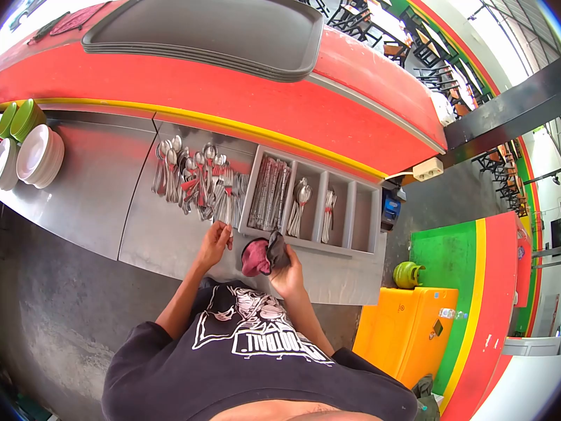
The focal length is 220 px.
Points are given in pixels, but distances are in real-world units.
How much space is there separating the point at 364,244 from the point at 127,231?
0.837 meters

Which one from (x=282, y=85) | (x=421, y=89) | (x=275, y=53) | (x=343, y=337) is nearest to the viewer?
(x=275, y=53)

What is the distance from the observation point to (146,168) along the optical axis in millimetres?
616

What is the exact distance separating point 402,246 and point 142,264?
2171 mm

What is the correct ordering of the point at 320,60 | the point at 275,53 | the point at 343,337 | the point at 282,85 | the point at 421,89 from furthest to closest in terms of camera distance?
the point at 343,337, the point at 421,89, the point at 282,85, the point at 320,60, the point at 275,53

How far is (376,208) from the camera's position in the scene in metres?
0.759

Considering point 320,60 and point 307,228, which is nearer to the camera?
point 320,60

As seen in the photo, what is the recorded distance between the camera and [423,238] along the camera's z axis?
181.9cm

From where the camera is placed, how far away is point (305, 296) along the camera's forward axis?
483 mm

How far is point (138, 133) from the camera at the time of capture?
0.624 m

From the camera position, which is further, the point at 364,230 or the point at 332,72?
the point at 364,230

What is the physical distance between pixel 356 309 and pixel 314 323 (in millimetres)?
1457

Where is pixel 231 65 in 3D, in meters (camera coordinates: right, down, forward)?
(-0.082, -0.244, 0.296)

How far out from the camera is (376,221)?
742 millimetres

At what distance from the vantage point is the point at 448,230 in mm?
1604

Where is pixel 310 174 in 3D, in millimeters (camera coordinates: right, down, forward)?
(107, -126, 749)

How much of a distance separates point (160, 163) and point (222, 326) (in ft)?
1.823

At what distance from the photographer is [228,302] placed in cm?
45.2

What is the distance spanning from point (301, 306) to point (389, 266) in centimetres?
170.8

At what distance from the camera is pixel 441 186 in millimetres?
2285

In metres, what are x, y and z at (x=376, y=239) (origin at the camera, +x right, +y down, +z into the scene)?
(0.350, 0.104, 0.728)

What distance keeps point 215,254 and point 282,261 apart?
162 millimetres

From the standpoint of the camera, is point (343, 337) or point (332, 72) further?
point (343, 337)
